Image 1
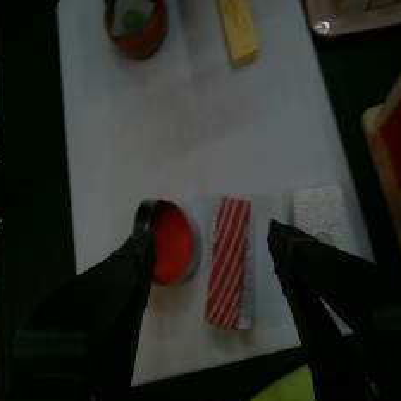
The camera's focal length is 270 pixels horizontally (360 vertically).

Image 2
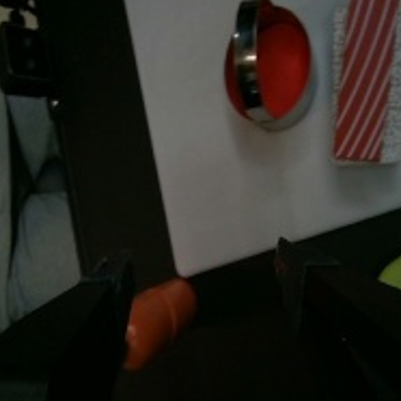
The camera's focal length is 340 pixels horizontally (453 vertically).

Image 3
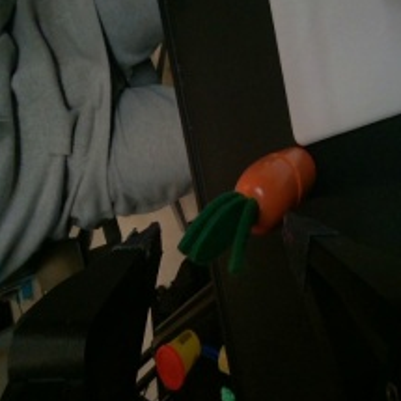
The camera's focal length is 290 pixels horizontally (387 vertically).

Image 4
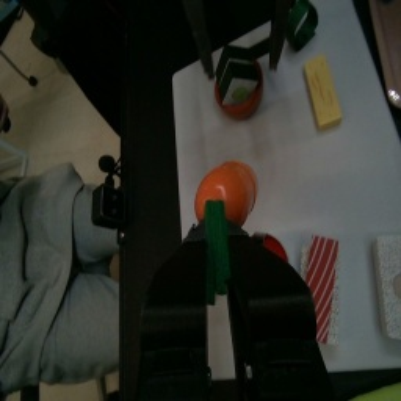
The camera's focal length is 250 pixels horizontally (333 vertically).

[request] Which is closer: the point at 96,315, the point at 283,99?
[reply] point at 283,99
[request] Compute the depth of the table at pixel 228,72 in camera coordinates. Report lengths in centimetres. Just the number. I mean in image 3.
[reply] 24.4
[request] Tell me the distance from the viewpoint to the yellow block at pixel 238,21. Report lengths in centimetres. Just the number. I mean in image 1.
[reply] 25.2
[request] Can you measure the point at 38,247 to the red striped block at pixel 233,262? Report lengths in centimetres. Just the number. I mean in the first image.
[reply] 21.2
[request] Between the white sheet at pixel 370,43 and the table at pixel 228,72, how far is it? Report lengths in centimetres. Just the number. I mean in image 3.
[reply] 10.7
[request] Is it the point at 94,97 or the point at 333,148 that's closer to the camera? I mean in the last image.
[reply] point at 333,148
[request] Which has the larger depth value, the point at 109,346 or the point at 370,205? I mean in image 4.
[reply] point at 109,346
